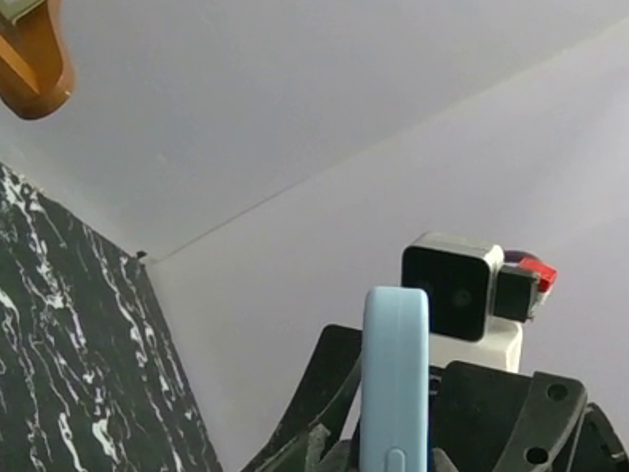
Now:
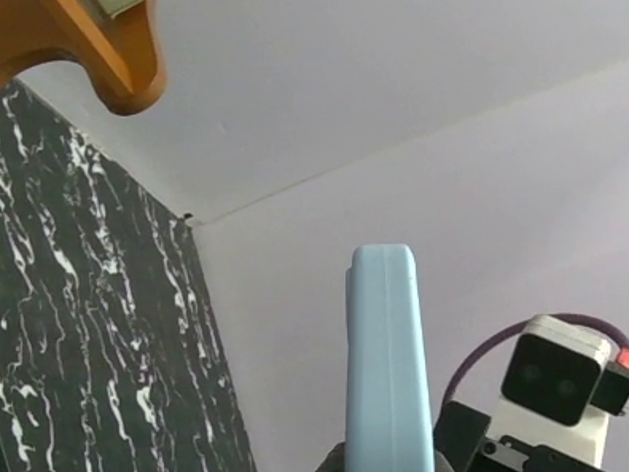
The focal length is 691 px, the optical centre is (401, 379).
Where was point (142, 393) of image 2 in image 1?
[99, 425]
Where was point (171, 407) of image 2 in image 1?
[132, 439]
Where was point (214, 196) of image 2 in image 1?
[165, 232]
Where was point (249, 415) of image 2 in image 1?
[221, 447]
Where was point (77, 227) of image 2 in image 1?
[15, 262]
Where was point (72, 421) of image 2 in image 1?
[19, 455]
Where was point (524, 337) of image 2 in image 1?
moved
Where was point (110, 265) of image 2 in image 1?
[55, 300]
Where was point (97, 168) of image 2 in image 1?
[36, 206]
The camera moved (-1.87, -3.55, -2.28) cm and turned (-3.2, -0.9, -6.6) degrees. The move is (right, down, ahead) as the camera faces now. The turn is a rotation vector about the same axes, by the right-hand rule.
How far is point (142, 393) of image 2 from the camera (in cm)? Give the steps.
Match in image 1: (99, 425)
Lens distortion: small
With the camera's turn undone = (99, 425) rotated by (3.2, 0.9, 6.6) degrees = (111, 352)
Parallax in y = 352 − 393 = -41 px
Pixels from centre = 352 − 379 = -27 px
Depth = (focal length × move down − pixels from centre × move ahead) / parallax = (691 × (-3.55) − (-27) × (-2.28)) / (-41) = (-2453.05 − 61.56) / (-41) = -2514.61 / (-41) = 61.3 cm
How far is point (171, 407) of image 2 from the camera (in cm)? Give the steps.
Match in image 1: (132, 439)
Lens distortion: small
With the camera's turn undone = (132, 439) rotated by (3.2, 0.9, 6.6) degrees = (142, 370)
Parallax in y = 370 − 407 = -37 px
Pixels from centre = 370 − 379 = -9 px
Depth = (focal length × move down − pixels from centre × move ahead) / parallax = (691 × (-3.55) − (-9) × (-2.28)) / (-37) = (-2453.05 − 20.52) / (-37) = -2473.57 / (-37) = 66.9 cm
